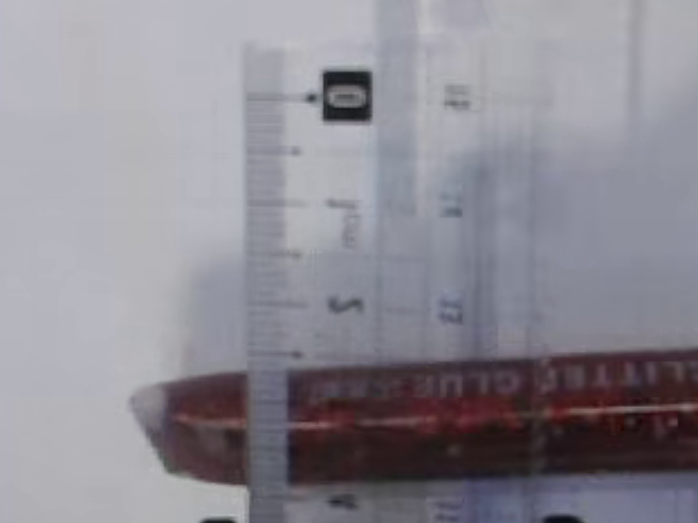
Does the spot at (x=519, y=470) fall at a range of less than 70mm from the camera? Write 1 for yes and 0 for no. 0
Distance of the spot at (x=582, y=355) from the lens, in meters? ~0.127m
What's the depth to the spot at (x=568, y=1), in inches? ~5.0in
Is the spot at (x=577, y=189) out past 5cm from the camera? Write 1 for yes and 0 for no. 1
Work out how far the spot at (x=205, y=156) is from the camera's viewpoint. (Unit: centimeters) ~14.2cm
